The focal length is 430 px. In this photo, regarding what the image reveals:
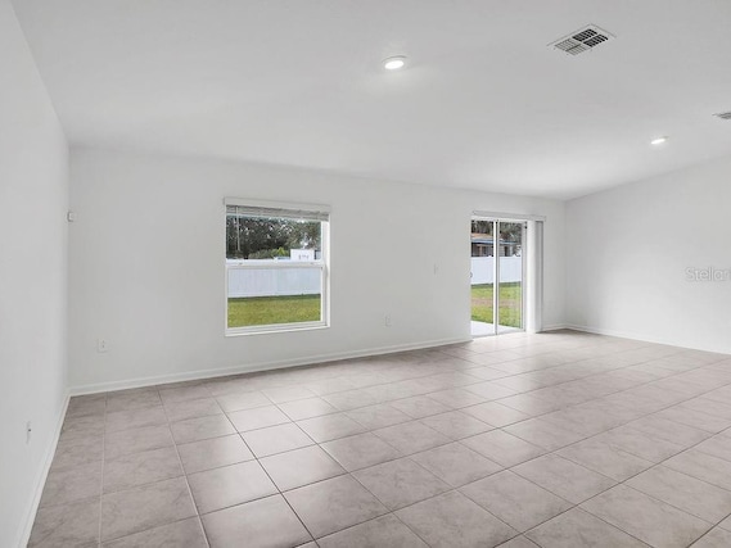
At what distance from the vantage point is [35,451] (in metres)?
2.23

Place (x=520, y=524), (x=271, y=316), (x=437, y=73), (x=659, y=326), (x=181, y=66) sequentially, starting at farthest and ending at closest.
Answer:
1. (x=659, y=326)
2. (x=271, y=316)
3. (x=437, y=73)
4. (x=181, y=66)
5. (x=520, y=524)

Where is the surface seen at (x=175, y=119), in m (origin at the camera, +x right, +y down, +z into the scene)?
(-1.51, -1.22, 3.40)

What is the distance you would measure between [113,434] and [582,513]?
2971 mm

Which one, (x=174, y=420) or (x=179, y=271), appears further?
(x=179, y=271)

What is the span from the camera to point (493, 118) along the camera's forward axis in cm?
396

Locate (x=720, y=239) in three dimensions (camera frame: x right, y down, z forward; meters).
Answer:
(4.62, -0.45, 5.84)

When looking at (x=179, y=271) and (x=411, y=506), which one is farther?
(x=179, y=271)

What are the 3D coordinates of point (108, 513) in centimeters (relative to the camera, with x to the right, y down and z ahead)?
(-127, 118, 210)

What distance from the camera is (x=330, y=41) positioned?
2475 millimetres

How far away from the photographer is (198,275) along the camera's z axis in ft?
14.3

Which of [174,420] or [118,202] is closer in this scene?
[174,420]

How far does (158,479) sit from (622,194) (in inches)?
284

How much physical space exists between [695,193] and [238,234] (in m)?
6.05

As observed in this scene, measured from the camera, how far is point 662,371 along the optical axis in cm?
497

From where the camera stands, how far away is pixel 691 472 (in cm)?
266

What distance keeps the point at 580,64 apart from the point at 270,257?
3392 mm

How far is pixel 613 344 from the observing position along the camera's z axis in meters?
6.39

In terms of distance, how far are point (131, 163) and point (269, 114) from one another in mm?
1571

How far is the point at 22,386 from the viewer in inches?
77.3

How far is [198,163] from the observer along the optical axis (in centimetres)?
436

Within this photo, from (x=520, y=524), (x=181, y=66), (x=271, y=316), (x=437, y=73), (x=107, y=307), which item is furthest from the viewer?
(x=271, y=316)

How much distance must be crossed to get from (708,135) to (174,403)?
611cm
